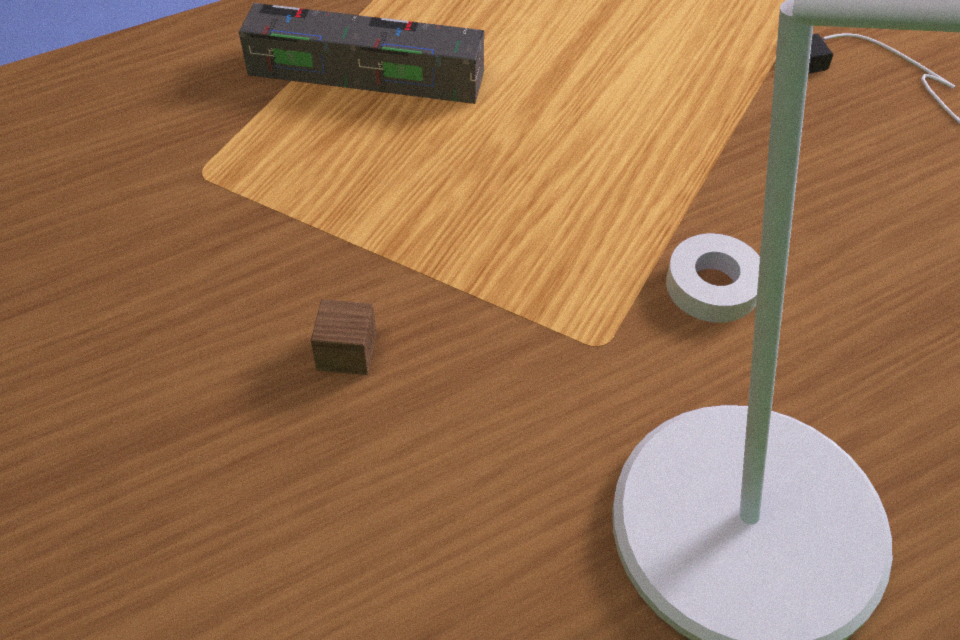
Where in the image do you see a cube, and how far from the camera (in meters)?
[344,337], 0.665 meters

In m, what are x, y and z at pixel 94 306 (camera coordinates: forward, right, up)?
(0.723, -0.271, 0.009)

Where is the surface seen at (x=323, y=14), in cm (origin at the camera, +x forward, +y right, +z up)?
(85.4, -13.0, 25.4)

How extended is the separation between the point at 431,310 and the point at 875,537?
0.321 m

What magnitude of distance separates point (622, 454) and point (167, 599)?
28.8 centimetres

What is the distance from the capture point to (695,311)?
0.717 metres

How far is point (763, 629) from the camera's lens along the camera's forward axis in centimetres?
56.6

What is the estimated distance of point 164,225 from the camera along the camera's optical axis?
77.1cm

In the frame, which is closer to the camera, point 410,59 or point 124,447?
point 124,447

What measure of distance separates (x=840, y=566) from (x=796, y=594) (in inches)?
1.30

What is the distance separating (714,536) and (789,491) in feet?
0.189

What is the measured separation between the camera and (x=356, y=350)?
0.667 m

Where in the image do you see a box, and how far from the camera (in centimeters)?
(363,52), 83.4 centimeters

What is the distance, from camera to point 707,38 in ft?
2.997

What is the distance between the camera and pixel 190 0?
202.2 cm

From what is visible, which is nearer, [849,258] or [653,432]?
[653,432]

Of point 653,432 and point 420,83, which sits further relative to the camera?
point 420,83

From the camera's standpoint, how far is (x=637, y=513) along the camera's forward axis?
1.997ft

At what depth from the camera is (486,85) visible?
0.872 metres
